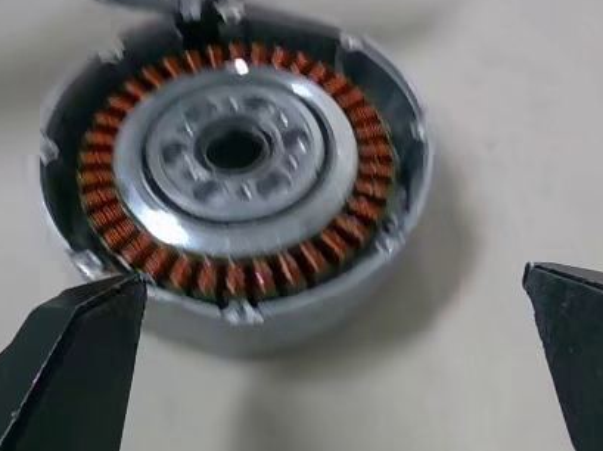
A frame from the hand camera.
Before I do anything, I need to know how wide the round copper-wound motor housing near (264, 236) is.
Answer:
93 mm wide.
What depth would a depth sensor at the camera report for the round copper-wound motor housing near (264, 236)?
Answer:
The depth is 134 mm.
